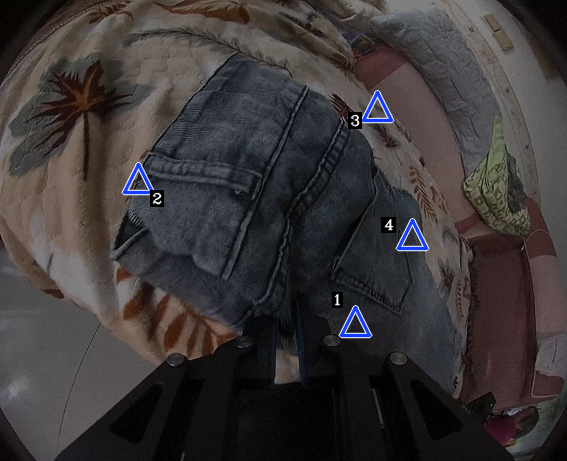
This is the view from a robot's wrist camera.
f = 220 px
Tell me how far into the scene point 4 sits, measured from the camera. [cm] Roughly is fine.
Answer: About 23 centimetres.
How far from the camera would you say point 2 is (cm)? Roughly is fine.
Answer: About 8 centimetres.
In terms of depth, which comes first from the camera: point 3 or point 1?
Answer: Point 1.
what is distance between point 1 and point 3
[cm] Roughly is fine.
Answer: About 55 centimetres.
